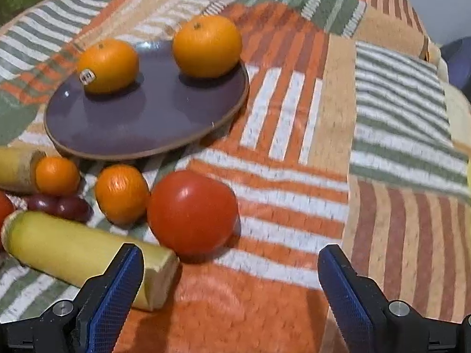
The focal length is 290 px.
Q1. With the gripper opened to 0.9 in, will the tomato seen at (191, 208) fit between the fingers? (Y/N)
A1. N

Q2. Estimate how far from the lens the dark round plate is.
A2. It's 9.9 in away.

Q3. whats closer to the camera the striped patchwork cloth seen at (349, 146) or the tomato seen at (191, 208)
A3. That would be the tomato.

